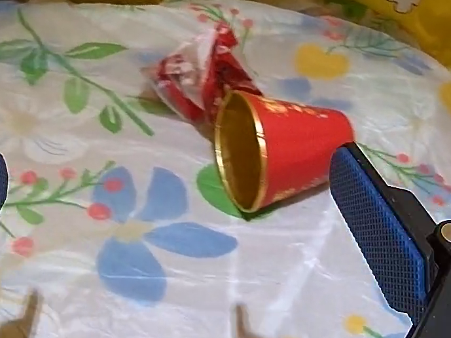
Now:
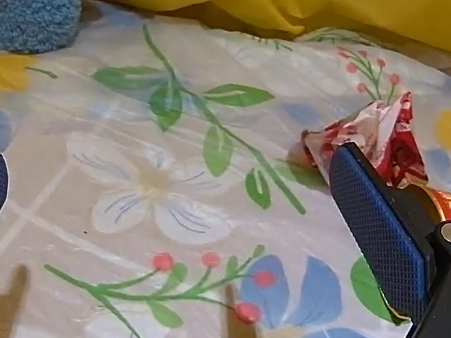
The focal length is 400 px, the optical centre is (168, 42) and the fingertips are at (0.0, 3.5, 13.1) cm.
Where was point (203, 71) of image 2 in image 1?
[66, 37]
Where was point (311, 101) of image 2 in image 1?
[161, 48]
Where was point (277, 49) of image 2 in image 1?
[132, 11]
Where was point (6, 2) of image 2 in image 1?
out of view
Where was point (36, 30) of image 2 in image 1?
out of view
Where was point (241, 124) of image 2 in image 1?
[97, 73]
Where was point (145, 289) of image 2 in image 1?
[15, 198]
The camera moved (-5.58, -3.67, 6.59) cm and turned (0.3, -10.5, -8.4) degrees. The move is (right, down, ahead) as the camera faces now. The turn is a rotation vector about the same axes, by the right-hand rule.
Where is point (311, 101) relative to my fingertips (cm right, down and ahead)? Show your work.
Match in image 1: (161, 48)
Lens distortion: too large to triangulate
Depth by eye ≈ 32.3 cm
Right of the camera ≈ 12.2 cm
Down from the camera ≈ 5.0 cm
Offset = (right, down, depth) − fingertips = (12.2, 5.0, 32.3) − (0.0, 3.5, 13.1) = (12.2, 1.5, 19.2) cm
Between the fingers? no
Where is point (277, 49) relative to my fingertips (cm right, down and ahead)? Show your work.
Match in image 1: (132, 11)
Lens distortion: small
Without the rotation = (132, 11) rotated by (-0.3, 10.5, 8.4) degrees = (210, 14)
Disparity in x = 210 − 277 = -67 px
Pixels from centre = 210 − 168 = 42 px
Depth = (focal length × move right − pixels from centre × move ahead) / disparity = (400 × (-5.58) − 42 × 6.59) / (-67) = (-2232 − 276.78) / (-67) = -2508.78 / (-67) = 37.4 cm
Right of the camera ≈ 10.5 cm
Down from the camera ≈ 0.7 cm
Offset = (right, down, depth) − fingertips = (10.5, 0.7, 37.4) − (0.0, 3.5, 13.1) = (10.5, -2.8, 24.3) cm
Between the fingers? no
